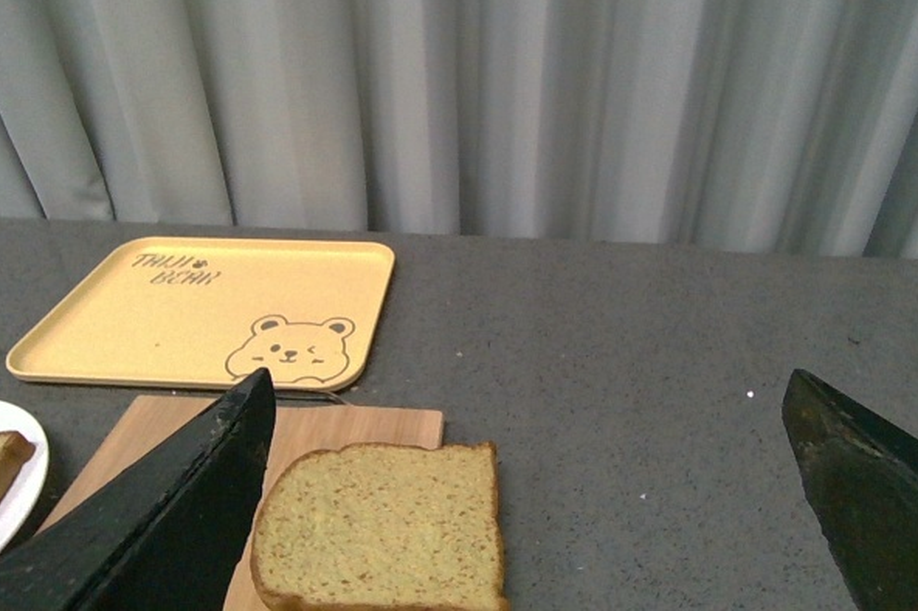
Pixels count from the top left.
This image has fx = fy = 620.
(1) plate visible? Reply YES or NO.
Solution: YES
